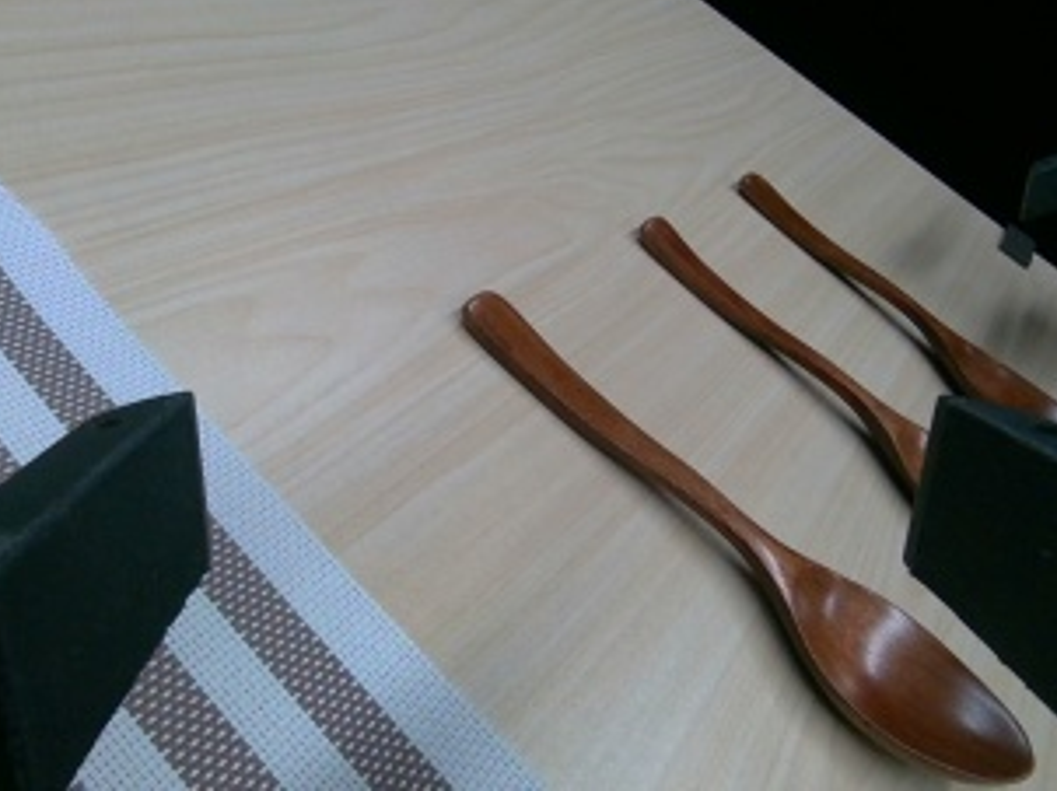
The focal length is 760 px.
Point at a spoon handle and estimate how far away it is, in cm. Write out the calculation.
Pixel: (512, 344)
Endpoints: (467, 301), (780, 577)
Apparent span = sqrt((780 - 467)^2 + (577 - 301)^2) = 417 px
Real span ≈ 11.5 cm
Depth = focal length * real span / apparent span = 760 * 11.5 / 417 = 21.0 cm
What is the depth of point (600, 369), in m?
0.241
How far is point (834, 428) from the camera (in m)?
0.270
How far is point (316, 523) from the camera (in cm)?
17.0
